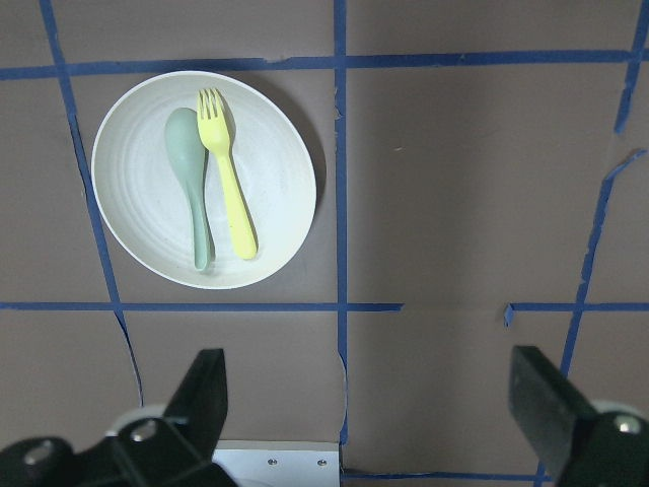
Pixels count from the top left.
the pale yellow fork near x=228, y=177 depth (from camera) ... 42.9 centimetres
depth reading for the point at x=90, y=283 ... 49.6 centimetres
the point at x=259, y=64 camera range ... 40.0 centimetres
